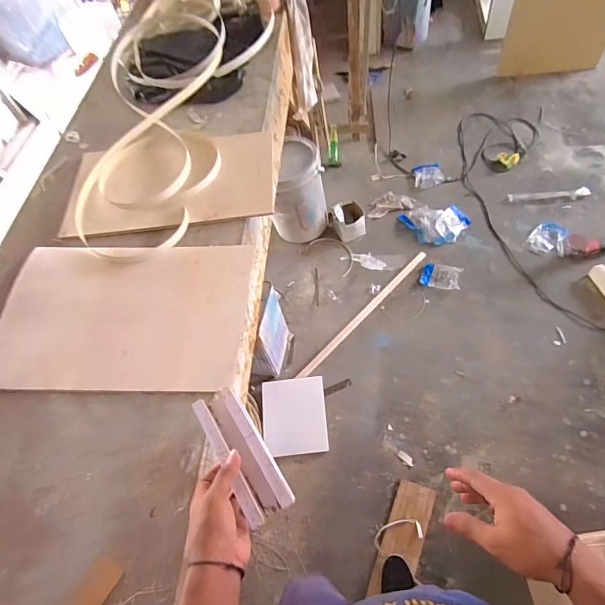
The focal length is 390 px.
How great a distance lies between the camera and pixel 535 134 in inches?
88.30

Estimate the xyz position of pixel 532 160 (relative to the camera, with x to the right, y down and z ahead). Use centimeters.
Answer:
(123.5, -73.9, 209.5)

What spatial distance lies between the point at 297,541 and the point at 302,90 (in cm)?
176.6

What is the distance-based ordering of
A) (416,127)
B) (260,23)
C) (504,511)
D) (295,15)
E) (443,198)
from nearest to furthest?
(504,511), (260,23), (295,15), (443,198), (416,127)

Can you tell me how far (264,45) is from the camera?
1373 millimetres

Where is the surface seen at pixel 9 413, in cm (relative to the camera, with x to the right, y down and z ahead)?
(-53.4, 21.2, 73.5)

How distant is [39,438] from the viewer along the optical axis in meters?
0.708

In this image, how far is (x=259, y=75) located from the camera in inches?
52.16

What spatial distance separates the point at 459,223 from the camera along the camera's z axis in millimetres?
1917

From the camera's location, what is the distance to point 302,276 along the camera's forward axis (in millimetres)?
1885

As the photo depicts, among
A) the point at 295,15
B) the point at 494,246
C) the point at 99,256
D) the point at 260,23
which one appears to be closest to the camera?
the point at 99,256

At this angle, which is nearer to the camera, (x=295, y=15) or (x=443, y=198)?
(x=295, y=15)

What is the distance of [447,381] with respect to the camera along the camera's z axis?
1.480m

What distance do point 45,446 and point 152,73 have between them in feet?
3.855

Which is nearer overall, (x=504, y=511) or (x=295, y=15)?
(x=504, y=511)

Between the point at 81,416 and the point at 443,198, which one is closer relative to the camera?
the point at 81,416

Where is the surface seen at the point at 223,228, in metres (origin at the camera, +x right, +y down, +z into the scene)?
(-0.179, -0.162, 0.957)

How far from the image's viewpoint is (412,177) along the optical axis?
2.189m

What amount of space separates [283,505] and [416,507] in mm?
1021

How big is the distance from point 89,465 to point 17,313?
0.393 meters

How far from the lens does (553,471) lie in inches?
48.15

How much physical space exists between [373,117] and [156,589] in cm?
256.3

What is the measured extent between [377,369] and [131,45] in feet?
4.576
